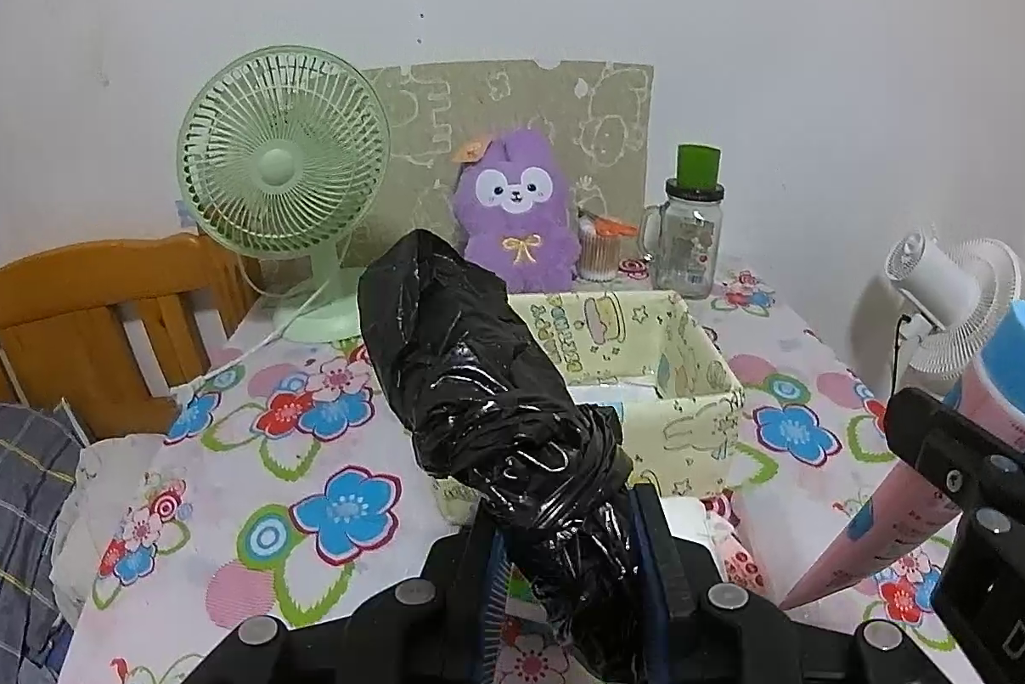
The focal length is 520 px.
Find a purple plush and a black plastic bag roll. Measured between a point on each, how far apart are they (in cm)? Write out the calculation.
Purple plush: pixel (509, 200), depth ≈ 58.6 cm
Black plastic bag roll: pixel (486, 408), depth ≈ 9.9 cm
Offset in the image plane ≈ 20.0 cm
Depth offset = 58.6 − 9.9 = 48.7 cm
Distance = √(offset in the image plane² + depth offset²) = √(20.0² + 48.7²) = 52.6 cm
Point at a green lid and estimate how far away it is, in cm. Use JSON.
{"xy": [698, 162], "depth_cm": 56.6}
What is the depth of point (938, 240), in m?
0.82
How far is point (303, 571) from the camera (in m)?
0.30
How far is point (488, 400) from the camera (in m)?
0.10
